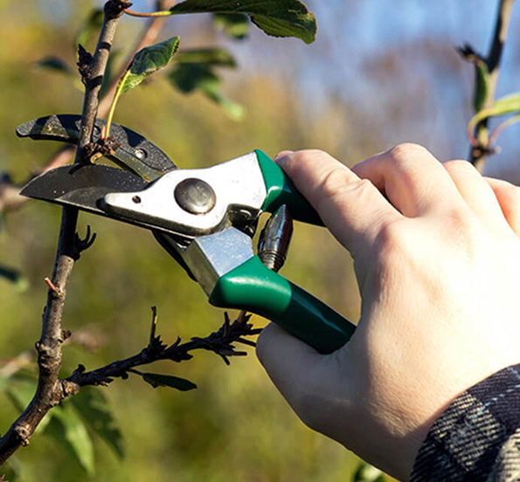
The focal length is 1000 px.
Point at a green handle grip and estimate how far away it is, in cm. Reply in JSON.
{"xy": [281, 305], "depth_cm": 40.7}
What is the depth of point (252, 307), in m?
0.41
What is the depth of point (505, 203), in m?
0.44
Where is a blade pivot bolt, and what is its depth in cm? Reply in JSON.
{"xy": [195, 196], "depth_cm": 43.1}
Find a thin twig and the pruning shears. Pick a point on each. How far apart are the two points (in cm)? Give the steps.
Thin twig: pixel (165, 352), depth ≈ 39.4 cm
Pruning shears: pixel (195, 220), depth ≈ 42.7 cm
Difference across the image ≈ 5.3 cm
Depth difference = 42.7 - 39.4 = 3.3 cm
Straight-line distance = √(difference across the image² + depth difference²) = √(5.3² + 3.3²) = 6.2 cm
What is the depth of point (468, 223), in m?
0.39
